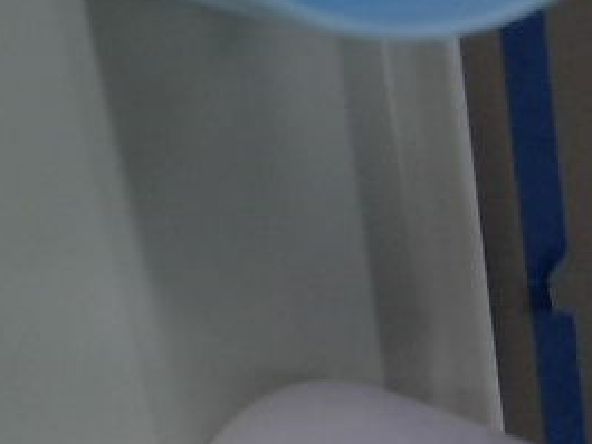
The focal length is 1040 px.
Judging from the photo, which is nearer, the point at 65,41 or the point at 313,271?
the point at 65,41

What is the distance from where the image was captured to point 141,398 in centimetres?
20.3

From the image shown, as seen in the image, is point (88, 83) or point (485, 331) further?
point (485, 331)

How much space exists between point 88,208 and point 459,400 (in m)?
0.09

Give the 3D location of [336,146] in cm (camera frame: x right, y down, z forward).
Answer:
(0.8, -1.5, 20.9)

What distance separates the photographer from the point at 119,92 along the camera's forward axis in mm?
192

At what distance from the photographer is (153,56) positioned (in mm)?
193

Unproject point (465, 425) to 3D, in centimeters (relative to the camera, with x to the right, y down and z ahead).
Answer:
(2.9, 3.5, 18.2)

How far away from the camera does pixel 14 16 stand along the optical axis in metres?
0.18

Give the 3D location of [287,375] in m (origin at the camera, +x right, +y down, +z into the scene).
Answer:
(-0.002, 0.032, 0.213)

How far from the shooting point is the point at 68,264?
193 mm

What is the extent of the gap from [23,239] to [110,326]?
24 mm

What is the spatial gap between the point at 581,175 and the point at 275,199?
0.07 meters

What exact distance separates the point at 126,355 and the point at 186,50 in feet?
0.20

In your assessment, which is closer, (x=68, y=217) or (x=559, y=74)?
(x=68, y=217)

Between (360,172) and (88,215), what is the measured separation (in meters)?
0.06

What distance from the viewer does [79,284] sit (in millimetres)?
195

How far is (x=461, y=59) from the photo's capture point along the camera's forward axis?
21.9 cm

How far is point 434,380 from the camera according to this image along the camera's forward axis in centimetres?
22.4

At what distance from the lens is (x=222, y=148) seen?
201 millimetres

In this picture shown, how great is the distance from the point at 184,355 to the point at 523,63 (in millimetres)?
92
